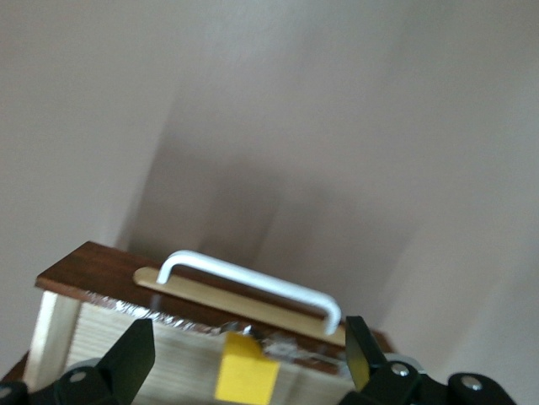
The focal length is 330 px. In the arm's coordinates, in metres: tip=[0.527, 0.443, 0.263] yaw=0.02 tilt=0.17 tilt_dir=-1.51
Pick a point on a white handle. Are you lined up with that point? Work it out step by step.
White handle: at (240, 274)
Spot straight below the gripper: (259, 192)
Gap right in the picture ~ -0.014 m
Gap up in the picture ~ -0.033 m
Picture right, in the arm's axes = (cos(yaw), sin(yaw)) = (cos(0.02), sin(0.02)) = (1.000, 0.020)
Picture up, in the arm's axes = (-sin(yaw), cos(yaw)) = (-0.020, 1.000)
Move = gap right * picture right + gap up * picture up = -0.014 * (1.000, 0.020) + (-0.033) * (-0.020, 1.000) = (-0.013, -0.033) m
Target = tip + move = (0.527, 0.443) + (-0.013, -0.033) = (0.514, 0.410) m
Distance to move = sqrt((-0.013)**2 + (-0.033)**2) = 0.035 m
Lined up (within 0.02 m)? 0.035 >= 0.02, so no
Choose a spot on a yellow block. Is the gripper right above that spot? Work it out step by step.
Yellow block: at (248, 375)
Spot straight below the gripper: (259, 192)
Gap right in the picture ~ -0.009 m
Gap up in the picture ~ -0.116 m
Picture right, in the arm's axes = (cos(yaw), sin(yaw)) = (cos(0.02), sin(0.02)) = (1.000, 0.020)
Picture up, in the arm's axes = (-sin(yaw), cos(yaw)) = (-0.020, 1.000)
Move = gap right * picture right + gap up * picture up = -0.009 * (1.000, 0.020) + (-0.116) * (-0.020, 1.000) = (-0.007, -0.116) m
Target = tip + move = (0.527, 0.443) + (-0.007, -0.116) = (0.520, 0.327) m
Distance to move = sqrt((-0.007)**2 + (-0.116)**2) = 0.116 m
Lined up (within 0.02 m)? 0.116 >= 0.02, so no
